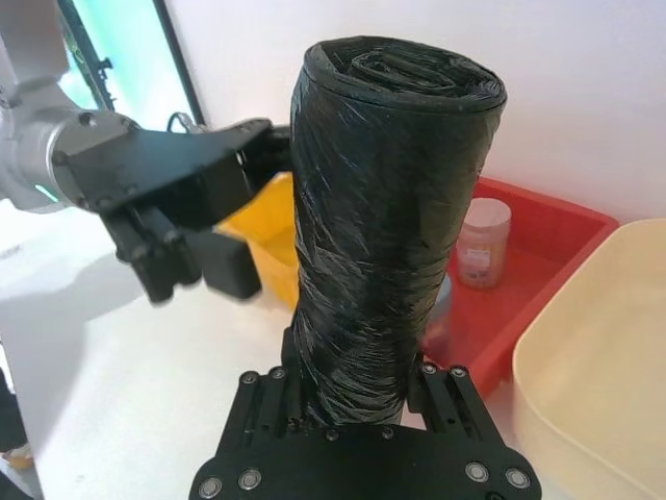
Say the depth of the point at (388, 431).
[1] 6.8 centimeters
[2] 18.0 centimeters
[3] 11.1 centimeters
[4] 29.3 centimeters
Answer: 3
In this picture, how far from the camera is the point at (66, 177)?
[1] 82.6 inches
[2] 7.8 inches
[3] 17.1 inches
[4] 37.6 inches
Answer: 2
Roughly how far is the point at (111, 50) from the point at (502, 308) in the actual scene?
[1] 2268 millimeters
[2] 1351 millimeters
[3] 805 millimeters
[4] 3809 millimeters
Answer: 2
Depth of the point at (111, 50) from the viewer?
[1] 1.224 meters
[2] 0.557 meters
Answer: 1
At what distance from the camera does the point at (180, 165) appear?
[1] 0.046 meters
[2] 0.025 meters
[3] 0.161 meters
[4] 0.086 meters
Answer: 3
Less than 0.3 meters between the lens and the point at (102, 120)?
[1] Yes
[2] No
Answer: 1
